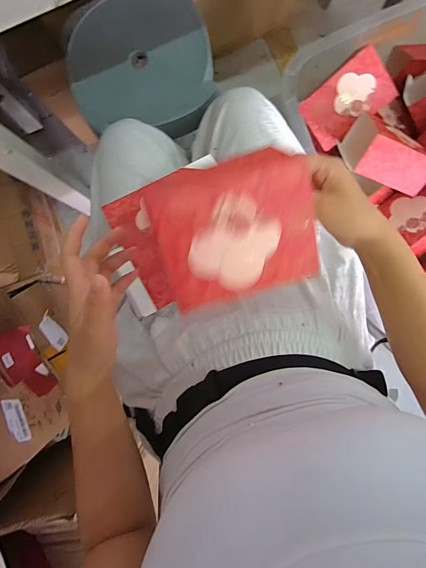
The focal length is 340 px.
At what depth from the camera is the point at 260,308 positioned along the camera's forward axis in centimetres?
39.4

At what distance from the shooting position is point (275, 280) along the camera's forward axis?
299 millimetres

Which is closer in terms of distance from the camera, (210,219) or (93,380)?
(210,219)

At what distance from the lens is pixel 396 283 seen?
333 mm

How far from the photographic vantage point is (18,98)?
36.10 inches

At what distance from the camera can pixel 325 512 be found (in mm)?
187

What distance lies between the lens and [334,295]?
437mm

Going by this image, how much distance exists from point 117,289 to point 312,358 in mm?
225

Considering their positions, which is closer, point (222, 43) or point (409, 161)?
point (409, 161)

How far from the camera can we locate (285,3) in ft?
3.08

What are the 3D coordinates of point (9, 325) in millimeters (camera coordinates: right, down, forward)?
(-414, 83, 694)

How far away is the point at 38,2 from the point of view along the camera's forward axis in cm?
36.9

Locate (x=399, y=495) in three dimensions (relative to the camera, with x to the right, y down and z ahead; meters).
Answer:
(0.102, 0.116, 0.187)

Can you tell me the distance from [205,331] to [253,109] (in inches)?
13.50

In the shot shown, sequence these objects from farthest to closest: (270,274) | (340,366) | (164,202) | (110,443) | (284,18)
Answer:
(284,18)
(340,366)
(110,443)
(270,274)
(164,202)

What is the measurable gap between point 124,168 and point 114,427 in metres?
0.36

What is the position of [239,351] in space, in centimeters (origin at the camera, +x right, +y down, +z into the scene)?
(2.9, 7.3, 36.8)

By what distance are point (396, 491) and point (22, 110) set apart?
3.776 feet

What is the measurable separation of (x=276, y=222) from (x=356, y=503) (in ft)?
0.64

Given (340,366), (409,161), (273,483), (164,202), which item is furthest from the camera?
(409,161)

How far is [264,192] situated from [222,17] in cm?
81.8

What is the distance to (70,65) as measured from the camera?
23.95 inches

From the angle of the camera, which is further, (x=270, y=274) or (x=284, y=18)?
(x=284, y=18)
